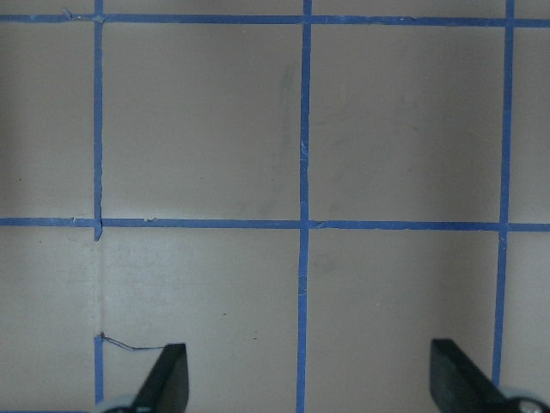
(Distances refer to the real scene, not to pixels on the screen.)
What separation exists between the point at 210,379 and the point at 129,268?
16.6cm

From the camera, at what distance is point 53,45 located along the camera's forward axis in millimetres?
463

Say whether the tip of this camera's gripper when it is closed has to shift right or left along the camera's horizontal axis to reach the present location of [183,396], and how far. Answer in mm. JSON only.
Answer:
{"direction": "left", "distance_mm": 44}

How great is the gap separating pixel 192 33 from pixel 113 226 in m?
0.245

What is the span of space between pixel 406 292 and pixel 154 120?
0.362m

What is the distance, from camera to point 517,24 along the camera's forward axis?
46.2cm

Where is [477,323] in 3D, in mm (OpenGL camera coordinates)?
(243, -141, -483)

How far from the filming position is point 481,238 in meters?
0.477

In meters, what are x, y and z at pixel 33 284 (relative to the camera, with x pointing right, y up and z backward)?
(-0.293, -0.094, -0.480)

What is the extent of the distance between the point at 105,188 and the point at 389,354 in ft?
1.297

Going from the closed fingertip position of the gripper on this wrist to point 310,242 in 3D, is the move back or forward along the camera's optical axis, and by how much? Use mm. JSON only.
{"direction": "forward", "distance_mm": 317}

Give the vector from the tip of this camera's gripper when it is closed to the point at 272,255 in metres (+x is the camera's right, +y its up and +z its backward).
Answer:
(-0.016, 0.000, -0.318)

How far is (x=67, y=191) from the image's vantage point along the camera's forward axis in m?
0.473

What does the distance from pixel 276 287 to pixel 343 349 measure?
0.111 metres

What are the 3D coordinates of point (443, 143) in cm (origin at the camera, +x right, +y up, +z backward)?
(19.6, 7.4, -47.0)

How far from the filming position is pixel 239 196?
474 mm

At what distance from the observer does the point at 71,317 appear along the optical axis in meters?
0.483

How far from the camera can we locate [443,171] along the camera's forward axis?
47.2 cm

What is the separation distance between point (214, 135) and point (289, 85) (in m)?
0.105

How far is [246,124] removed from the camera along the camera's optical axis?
469mm

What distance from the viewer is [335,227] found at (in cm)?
47.6

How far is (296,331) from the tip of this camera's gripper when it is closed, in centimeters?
33.7
